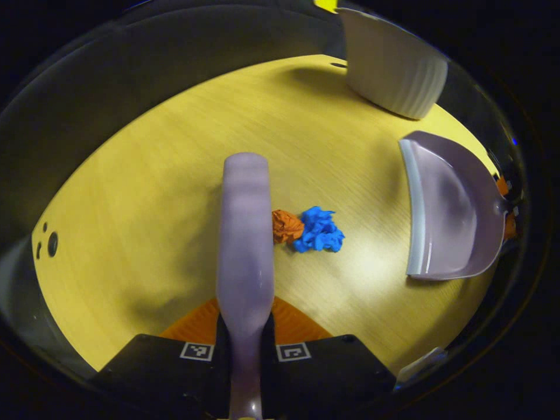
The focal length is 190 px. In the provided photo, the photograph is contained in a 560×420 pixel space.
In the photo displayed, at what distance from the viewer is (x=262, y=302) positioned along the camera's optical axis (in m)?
0.10

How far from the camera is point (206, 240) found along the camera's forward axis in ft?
0.54

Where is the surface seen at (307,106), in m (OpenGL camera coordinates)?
(0.049, 0.171, -0.235)

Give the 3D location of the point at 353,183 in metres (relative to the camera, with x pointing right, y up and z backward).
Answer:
(0.080, 0.032, -0.189)

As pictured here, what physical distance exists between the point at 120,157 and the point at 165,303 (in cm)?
25.5

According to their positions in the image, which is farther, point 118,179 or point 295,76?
point 295,76

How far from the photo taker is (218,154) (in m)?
0.20

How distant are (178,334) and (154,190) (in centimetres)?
18.1

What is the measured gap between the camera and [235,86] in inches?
10.25

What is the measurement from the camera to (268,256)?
10.9cm

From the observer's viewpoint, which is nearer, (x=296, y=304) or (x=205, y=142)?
(x=296, y=304)

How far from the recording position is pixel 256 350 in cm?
8.3

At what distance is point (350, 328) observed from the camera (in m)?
0.14

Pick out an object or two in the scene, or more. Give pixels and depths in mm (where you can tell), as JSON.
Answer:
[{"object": "crumpled blue paper wad", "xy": [318, 231], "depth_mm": 156}, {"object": "ribbed white garbage bin", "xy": [392, 65]}, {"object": "crumpled orange paper wad", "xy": [285, 225], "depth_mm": 155}, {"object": "pale lilac plastic broom", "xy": [245, 233], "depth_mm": 110}, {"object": "yellow wood-grain bench", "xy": [150, 205], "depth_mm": 175}]

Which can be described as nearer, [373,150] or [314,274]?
[314,274]

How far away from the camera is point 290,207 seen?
0.576 ft

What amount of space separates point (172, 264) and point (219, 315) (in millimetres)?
91

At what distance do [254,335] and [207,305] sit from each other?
0.137 ft
